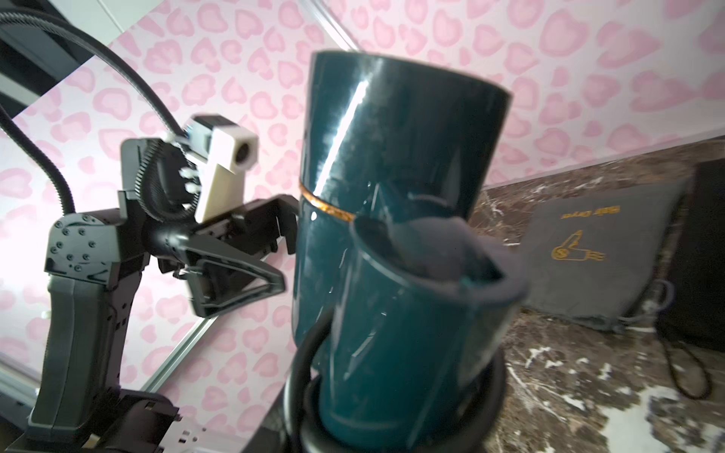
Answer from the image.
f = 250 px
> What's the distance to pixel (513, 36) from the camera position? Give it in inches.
19.2 in
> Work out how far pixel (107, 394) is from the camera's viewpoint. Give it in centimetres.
30.3 cm
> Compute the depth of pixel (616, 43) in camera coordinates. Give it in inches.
16.0 in
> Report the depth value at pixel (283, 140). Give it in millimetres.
700 mm
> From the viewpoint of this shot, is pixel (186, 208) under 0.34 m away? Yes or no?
yes
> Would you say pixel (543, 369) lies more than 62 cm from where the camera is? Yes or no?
no
